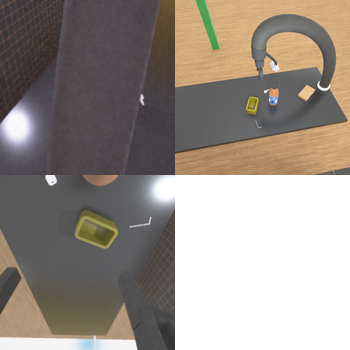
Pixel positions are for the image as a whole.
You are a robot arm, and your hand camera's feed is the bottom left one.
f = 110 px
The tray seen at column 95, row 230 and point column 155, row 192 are 175 millimetres apart.
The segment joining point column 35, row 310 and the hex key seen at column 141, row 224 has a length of 2662 millimetres.
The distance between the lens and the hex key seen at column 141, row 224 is 333 millimetres.
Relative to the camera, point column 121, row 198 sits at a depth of 287 millimetres.
